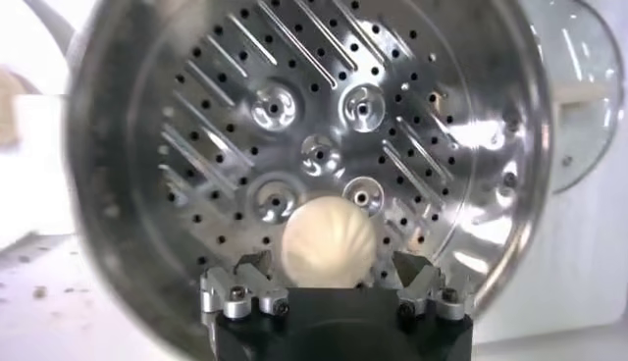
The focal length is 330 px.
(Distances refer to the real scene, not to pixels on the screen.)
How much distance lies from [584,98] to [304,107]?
394mm

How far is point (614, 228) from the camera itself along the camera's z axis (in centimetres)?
51.4

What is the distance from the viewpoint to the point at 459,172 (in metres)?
0.28

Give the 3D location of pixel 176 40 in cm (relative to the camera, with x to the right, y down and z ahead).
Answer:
(-9.6, -9.7, 21.8)

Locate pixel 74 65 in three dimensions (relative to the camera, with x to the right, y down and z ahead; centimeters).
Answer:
(-11.6, -5.7, 15.3)

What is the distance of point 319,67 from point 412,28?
0.275 ft

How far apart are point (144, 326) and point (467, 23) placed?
287 mm

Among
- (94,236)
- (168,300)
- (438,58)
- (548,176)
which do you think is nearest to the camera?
(94,236)

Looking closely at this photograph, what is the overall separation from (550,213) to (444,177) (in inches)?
12.54

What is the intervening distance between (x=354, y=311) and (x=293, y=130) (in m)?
0.15

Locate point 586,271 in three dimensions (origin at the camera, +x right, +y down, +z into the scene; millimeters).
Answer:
(423, 137, 508)

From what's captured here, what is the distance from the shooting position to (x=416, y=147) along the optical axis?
27.4cm

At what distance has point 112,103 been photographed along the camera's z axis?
188 mm

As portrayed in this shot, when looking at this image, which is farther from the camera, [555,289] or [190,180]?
[555,289]

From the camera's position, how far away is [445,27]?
0.831 feet

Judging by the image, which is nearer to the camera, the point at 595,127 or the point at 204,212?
the point at 204,212

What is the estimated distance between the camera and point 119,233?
0.19 m

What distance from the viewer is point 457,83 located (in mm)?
270

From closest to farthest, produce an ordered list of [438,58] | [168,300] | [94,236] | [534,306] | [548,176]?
[94,236]
[168,300]
[548,176]
[438,58]
[534,306]

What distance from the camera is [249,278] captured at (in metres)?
0.16

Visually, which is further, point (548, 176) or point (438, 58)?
point (438, 58)

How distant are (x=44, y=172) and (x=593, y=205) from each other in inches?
26.05

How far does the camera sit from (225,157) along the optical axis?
0.24 metres
